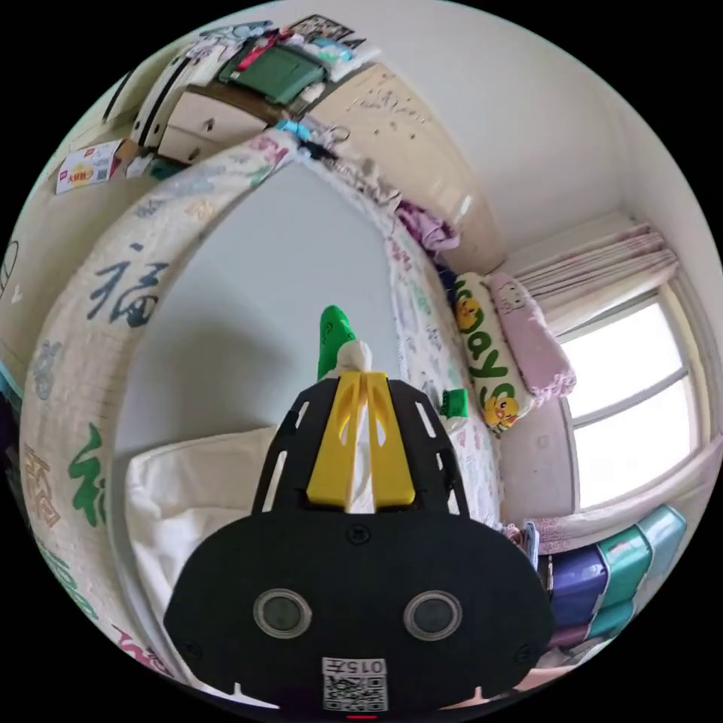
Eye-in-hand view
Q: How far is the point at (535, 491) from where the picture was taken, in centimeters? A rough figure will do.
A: 106 centimeters
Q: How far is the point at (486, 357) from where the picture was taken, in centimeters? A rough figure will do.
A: 104 centimeters
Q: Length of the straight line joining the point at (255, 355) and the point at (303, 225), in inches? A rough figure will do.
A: 13 inches
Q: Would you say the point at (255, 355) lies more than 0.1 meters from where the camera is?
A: yes
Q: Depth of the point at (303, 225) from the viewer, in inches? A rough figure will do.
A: 15 inches
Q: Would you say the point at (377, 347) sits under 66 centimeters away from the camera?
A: yes
